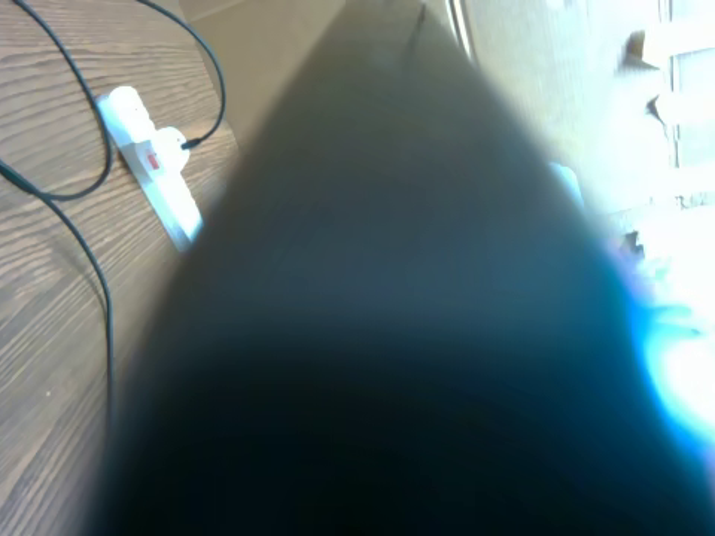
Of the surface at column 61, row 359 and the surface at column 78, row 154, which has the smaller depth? surface at column 61, row 359
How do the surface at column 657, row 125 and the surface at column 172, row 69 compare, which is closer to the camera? surface at column 172, row 69
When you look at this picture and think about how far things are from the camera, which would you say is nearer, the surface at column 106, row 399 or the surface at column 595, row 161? surface at column 106, row 399
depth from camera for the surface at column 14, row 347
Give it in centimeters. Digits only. 36.1
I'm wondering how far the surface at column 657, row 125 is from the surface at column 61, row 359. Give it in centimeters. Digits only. 93.5
